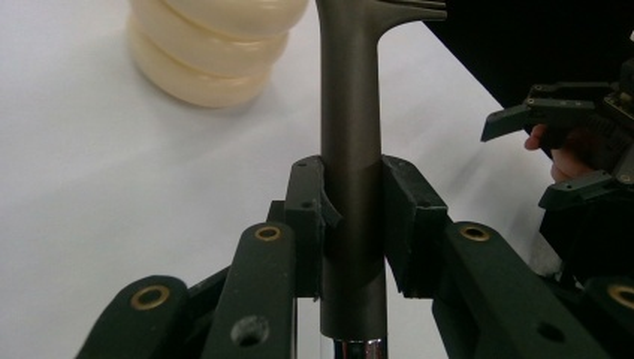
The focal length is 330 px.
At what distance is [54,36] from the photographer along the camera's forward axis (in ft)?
0.682

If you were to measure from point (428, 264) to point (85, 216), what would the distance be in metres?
0.178

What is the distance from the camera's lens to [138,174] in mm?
194

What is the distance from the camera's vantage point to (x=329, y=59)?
93 mm

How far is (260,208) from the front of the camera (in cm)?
22.3

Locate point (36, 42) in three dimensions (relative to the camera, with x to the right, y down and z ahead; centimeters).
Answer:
(-17.5, -8.5, 20.1)

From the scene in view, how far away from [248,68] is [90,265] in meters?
0.142

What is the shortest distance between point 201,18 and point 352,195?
144 mm

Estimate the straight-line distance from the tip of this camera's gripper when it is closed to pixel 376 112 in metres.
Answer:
0.030

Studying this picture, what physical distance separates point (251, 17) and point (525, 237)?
0.358 m

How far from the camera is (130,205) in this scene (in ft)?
0.607

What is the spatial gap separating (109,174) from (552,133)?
34.4cm

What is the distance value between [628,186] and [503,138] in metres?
0.223

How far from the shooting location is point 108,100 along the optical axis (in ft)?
0.676

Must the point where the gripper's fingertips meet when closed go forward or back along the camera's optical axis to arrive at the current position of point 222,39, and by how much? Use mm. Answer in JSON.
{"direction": "forward", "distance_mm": 75}

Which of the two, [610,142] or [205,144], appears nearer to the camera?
[205,144]

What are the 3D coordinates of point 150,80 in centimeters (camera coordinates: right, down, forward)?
(-11.4, -6.8, 22.1)

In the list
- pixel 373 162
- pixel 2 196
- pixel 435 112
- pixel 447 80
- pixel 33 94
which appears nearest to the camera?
pixel 373 162

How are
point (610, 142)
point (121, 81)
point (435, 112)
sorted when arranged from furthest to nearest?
point (435, 112) > point (610, 142) > point (121, 81)

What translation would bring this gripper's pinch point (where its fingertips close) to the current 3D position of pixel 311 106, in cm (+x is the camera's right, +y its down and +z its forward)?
(-1.5, -6.8, 18.2)

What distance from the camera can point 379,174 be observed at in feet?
0.292

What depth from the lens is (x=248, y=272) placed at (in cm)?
5.7

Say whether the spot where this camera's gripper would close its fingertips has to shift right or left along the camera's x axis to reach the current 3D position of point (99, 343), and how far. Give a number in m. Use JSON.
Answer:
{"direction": "left", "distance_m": 0.041}

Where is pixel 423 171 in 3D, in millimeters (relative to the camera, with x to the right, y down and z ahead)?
(107, -9, 326)

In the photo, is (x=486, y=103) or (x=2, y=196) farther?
(x=486, y=103)

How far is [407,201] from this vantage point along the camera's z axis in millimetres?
73

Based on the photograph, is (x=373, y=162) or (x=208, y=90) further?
(x=208, y=90)
